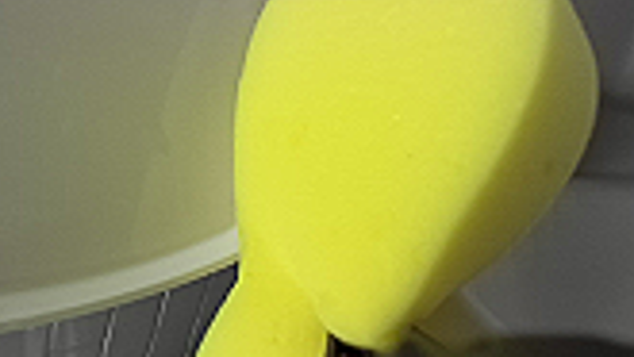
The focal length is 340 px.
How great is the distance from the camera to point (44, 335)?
46.5cm

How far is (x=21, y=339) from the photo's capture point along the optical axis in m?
0.45

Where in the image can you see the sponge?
[405, 159]

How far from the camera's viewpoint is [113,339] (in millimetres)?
541

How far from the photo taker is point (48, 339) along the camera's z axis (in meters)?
0.47

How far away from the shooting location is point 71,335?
0.49m

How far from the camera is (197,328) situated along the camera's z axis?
64.4 centimetres
